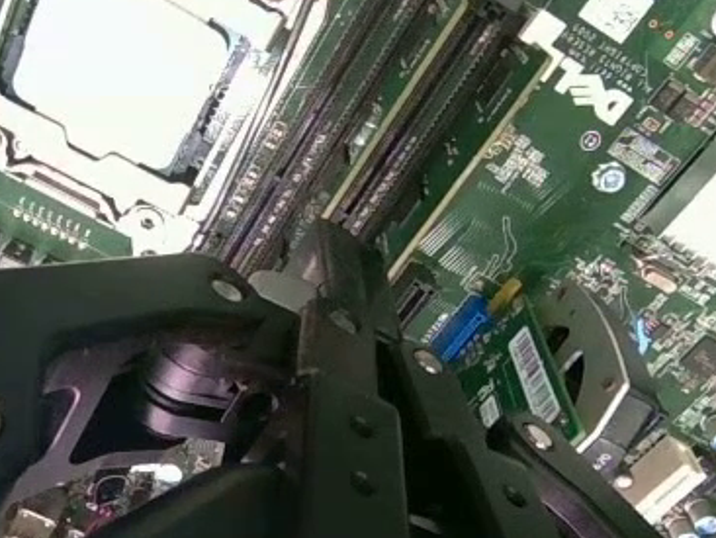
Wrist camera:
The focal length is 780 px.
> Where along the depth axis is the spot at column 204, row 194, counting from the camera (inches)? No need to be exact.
About 8 in from the camera.
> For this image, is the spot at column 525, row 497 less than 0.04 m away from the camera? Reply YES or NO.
NO
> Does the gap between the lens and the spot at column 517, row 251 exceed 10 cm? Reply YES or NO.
YES
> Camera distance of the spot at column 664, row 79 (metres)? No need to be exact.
About 0.20 m from the camera.
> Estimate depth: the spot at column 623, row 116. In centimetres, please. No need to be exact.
It's roughly 20 cm from the lens.
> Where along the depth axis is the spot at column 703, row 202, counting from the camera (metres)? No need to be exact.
The spot at column 703, row 202 sits about 0.20 m away.
